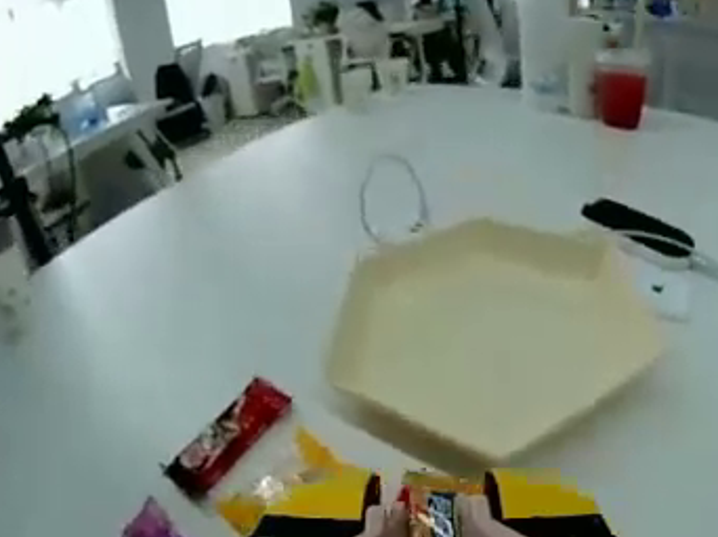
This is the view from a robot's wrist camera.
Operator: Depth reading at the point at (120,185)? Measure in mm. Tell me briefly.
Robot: Depth: 2414 mm.
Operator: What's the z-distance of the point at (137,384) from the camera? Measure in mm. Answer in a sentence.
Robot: It's 321 mm away.
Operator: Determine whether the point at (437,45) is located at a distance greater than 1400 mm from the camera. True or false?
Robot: true
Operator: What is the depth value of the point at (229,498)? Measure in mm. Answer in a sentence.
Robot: The point at (229,498) sits about 215 mm away.
